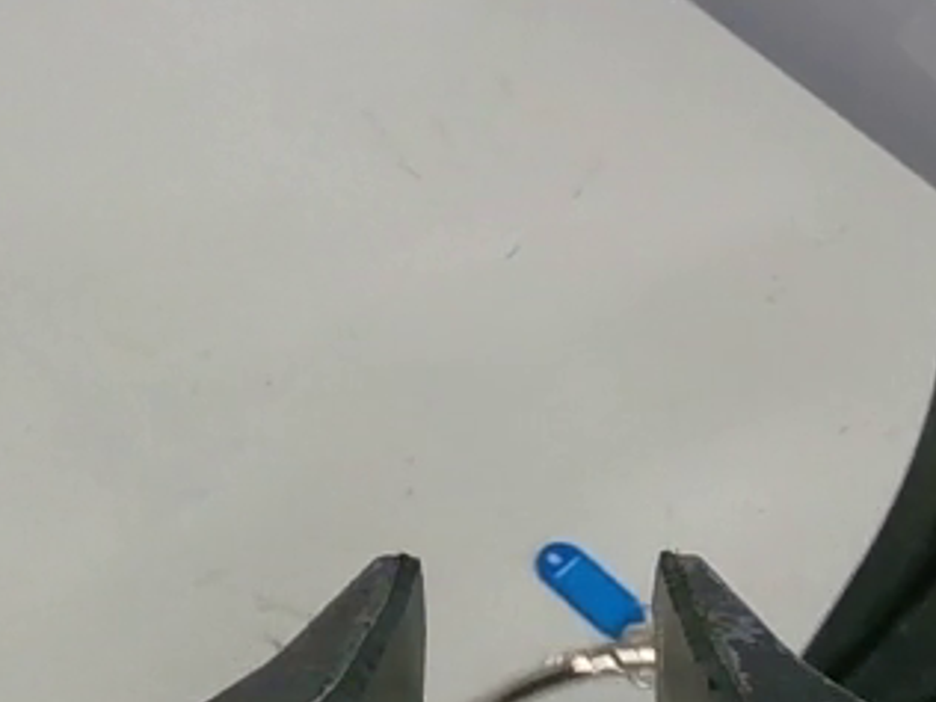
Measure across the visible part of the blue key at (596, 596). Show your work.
Physical size: about 4.5 cm
Edge pixels: (543, 549), (632, 627)
Size in pixels = sqrt((632 - 543)^2 + (627 - 549)^2) = 118 px
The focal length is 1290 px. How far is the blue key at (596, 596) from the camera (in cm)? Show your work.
Depth = focal length * physical size / size in pixels = 1290 * 4.5 / 118 = 49.2 cm
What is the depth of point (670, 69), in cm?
75.6
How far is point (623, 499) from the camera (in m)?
0.52
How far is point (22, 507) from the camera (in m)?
0.44
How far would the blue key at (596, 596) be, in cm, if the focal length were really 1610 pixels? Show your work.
Depth = focal length * physical size / size in pixels = 1610 * 4.5 / 118 = 61.4 cm
